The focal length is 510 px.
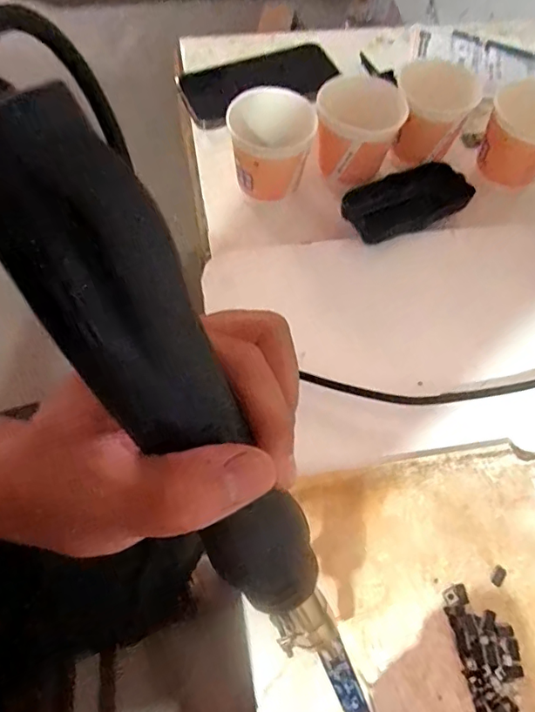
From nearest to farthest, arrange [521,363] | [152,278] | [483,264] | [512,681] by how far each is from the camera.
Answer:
[152,278], [512,681], [521,363], [483,264]

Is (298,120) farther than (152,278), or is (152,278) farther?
(298,120)

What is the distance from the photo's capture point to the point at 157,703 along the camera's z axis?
805 millimetres

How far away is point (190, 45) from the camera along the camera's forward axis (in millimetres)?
543

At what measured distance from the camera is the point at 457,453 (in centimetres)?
33.2

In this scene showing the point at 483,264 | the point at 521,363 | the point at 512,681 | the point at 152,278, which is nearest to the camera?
the point at 152,278

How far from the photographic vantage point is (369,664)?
0.906ft

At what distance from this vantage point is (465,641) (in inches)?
11.09

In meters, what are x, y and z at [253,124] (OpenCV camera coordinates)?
(-0.011, -0.184, 0.406)

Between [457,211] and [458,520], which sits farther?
[457,211]

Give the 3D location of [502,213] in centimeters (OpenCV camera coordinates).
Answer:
(20.4, -12.4, 44.3)

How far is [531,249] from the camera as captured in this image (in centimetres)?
43.0

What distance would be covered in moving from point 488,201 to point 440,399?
20.8cm

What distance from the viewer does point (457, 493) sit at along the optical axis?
31.9 centimetres

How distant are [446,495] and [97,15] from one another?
2.00 meters

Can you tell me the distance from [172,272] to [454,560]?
9.64 inches

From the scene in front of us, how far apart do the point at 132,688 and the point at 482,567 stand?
727mm

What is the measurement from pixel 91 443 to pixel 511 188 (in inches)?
17.18

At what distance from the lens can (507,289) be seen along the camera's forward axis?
1.354ft

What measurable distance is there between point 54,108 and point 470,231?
39.6 centimetres

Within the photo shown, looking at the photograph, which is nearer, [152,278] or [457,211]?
[152,278]

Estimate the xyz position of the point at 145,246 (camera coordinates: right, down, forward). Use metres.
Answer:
(-0.037, -0.033, 0.155)

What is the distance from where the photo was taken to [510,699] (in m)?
0.27
